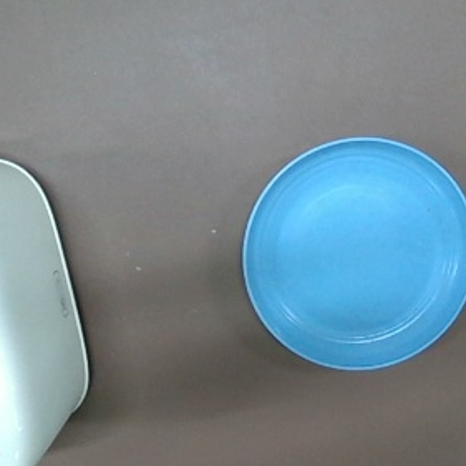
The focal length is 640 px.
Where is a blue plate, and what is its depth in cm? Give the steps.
Pixel: (360, 236)
Edge pixels: (359, 138), (359, 368)
Span in pixels = 368 - 138 = 230 px
Physical span ≈ 19.8 cm
Depth = focal length * physical span / span in pixels = 640 * 19.8 / 230 = 55.1 cm
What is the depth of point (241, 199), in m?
0.548
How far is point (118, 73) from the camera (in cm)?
52.2
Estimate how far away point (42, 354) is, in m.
0.449
